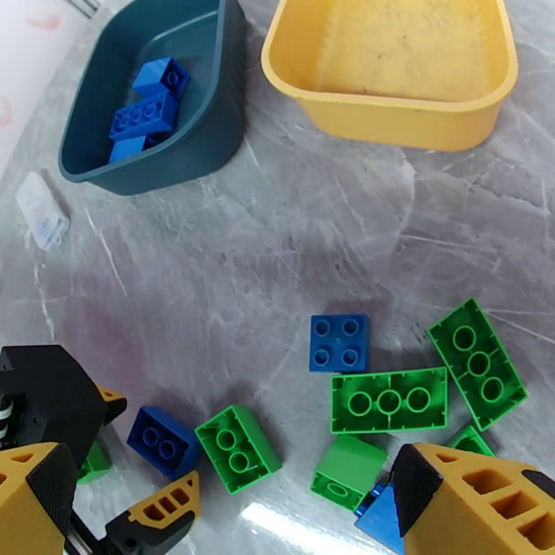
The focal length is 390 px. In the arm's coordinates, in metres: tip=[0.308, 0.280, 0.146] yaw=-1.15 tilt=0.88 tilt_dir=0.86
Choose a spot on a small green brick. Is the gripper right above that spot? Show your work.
Small green brick: at (239, 452)
Spot straight below the gripper: (336, 428)
Gap right in the image: about -0.058 m
Gap up in the image: about -0.014 m
Image right, in the arm's axes = (cos(yaw), sin(yaw)) = (cos(-1.15), sin(-1.15)) = (0.408, -0.913)
Image up, in the arm's axes = (-sin(yaw), cos(yaw)) = (0.913, 0.408)
Move = gap right * image right + gap up * image up = -0.058 * (0.408, -0.913) + (-0.014) * (0.913, 0.408) = (-0.036, 0.047) m
New position = tip + move = (0.308, 0.280) + (-0.036, 0.047) = (0.272, 0.327) m
Distance to move = sqrt((-0.036)^2 + 0.047^2) = 0.059 m
Lined up (within 0.02 m)? 0.059 >= 0.02, so no
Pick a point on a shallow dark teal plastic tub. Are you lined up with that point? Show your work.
Shallow dark teal plastic tub: at (202, 33)
Spot straight below the gripper: (336, 428)
Gap right in the image: about -0.096 m
Gap up in the image: about 0.375 m
Image right, in the arm's axes = (cos(yaw), sin(yaw)) = (cos(-1.15), sin(-1.15)) = (0.408, -0.913)
Image up, in the arm's axes = (-sin(yaw), cos(yaw)) = (0.913, 0.408)
Move = gap right * image right + gap up * image up = -0.096 * (0.408, -0.913) + 0.375 * (0.913, 0.408) = (0.303, 0.241) m
New position = tip + move = (0.308, 0.280) + (0.303, 0.241) = (0.611, 0.521) m
Distance to move = sqrt(0.303^2 + 0.241^2) = 0.387 m
Lined up (within 0.02 m)? 0.387 >= 0.02, so no
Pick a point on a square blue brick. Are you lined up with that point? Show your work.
Square blue brick: at (158, 76)
Spot straight below the gripper: (336, 428)
Gap right in the image: about -0.122 m
Gap up in the image: about 0.288 m
Image right, in the arm's axes = (cos(yaw), sin(yaw)) = (cos(-1.15), sin(-1.15)) = (0.408, -0.913)
Image up, in the arm's axes = (-sin(yaw), cos(yaw)) = (0.913, 0.408)
Move = gap right * image right + gap up * image up = -0.122 * (0.408, -0.913) + 0.288 * (0.913, 0.408) = (0.213, 0.229) m
New position = tip + move = (0.308, 0.280) + (0.213, 0.229) = (0.521, 0.509) m
Distance to move = sqrt(0.213^2 + 0.229^2) = 0.313 m
Lined up (within 0.02 m)? 0.313 >= 0.02, so no
